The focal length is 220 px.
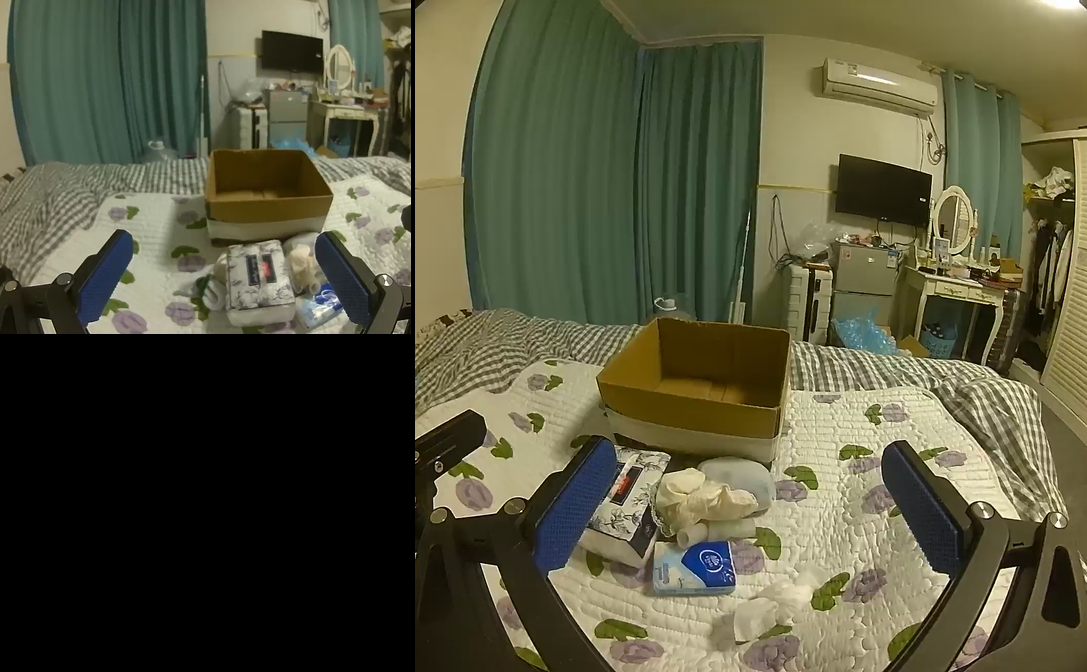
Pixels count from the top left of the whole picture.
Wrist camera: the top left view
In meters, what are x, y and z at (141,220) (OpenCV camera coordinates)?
(-0.140, 0.116, 0.455)

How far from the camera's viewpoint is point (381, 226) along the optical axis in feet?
1.09

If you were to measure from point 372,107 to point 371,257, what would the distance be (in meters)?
2.27

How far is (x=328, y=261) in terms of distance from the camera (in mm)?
87

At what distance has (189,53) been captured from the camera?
82.64 inches

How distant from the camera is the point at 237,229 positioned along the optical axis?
35.6 centimetres

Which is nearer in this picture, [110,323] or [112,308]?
[110,323]

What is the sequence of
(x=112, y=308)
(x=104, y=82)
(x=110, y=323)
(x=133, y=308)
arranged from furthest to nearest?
(x=104, y=82)
(x=133, y=308)
(x=112, y=308)
(x=110, y=323)

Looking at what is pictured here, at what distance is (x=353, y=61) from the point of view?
1.94 metres

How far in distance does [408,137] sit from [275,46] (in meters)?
2.06

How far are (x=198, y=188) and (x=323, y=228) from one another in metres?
0.33

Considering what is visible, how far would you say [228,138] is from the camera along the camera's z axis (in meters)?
2.38

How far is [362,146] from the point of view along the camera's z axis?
2180 mm

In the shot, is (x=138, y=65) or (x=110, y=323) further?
(x=138, y=65)

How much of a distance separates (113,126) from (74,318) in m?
2.12

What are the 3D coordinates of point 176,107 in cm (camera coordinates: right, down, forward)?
(-31.2, -63.8, 229.6)

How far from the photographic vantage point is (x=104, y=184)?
61.9 centimetres
